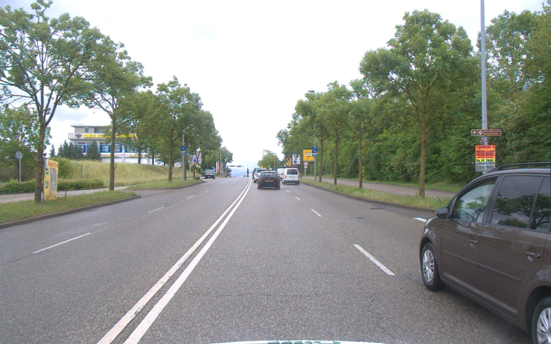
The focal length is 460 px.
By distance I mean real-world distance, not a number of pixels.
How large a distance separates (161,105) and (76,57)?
28.1m

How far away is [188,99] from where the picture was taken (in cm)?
4734

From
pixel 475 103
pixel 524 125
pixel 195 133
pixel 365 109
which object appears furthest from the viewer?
pixel 195 133

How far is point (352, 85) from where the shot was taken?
102 feet

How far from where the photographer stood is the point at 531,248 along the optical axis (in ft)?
13.0

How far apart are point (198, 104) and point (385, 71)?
31388 millimetres

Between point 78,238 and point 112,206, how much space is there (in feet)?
35.0

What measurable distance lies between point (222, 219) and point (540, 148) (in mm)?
15213

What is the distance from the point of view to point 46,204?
63.0 ft

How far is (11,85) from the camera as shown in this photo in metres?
18.2

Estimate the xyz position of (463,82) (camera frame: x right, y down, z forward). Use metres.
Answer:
(7.79, -3.52, 19.66)

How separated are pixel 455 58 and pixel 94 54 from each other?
46.8 feet

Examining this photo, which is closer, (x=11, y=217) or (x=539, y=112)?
(x=11, y=217)

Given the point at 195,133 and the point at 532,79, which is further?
the point at 195,133

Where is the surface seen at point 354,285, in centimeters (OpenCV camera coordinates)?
(102, 151, 632)

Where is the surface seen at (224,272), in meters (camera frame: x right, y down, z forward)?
(-0.84, 1.48, 6.98)

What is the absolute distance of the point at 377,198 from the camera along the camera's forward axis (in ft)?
77.9

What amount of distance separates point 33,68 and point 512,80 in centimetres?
3167

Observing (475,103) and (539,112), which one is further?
(539,112)

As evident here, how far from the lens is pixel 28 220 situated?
15312 millimetres

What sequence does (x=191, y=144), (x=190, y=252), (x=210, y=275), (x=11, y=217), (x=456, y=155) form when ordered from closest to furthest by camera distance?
1. (x=210, y=275)
2. (x=190, y=252)
3. (x=11, y=217)
4. (x=456, y=155)
5. (x=191, y=144)

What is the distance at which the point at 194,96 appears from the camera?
47323mm

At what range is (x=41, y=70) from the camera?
19428 mm
